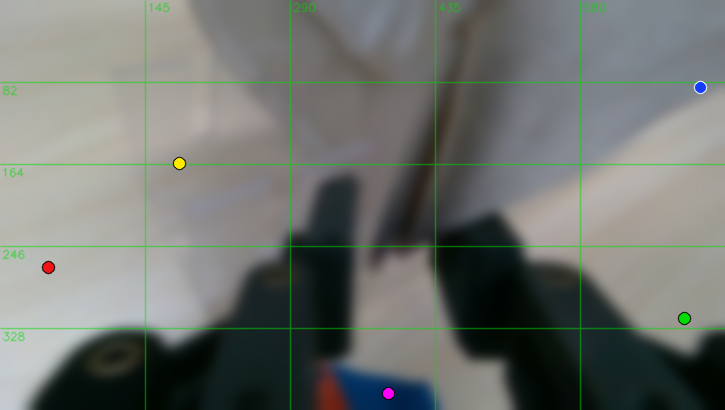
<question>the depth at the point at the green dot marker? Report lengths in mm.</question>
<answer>219mm</answer>
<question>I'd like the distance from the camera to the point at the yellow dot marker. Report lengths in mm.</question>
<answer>190mm</answer>
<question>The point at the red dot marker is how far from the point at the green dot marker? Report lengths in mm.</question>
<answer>299mm</answer>
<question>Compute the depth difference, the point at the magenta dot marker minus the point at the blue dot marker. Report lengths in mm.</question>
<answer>67mm</answer>
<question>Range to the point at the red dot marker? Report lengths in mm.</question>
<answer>166mm</answer>
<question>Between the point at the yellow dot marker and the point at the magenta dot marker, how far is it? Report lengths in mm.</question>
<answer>131mm</answer>
